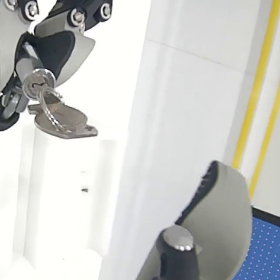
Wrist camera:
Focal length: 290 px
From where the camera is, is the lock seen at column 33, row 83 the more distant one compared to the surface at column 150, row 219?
Nope.
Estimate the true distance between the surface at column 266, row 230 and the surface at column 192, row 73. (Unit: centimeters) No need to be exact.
Around 121 cm.
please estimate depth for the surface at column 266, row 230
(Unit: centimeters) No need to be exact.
Around 212 cm.
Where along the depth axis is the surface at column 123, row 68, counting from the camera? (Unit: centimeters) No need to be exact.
Around 55 cm.
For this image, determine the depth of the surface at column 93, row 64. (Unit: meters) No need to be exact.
Around 0.50 m.
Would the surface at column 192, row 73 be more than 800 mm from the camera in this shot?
Yep.
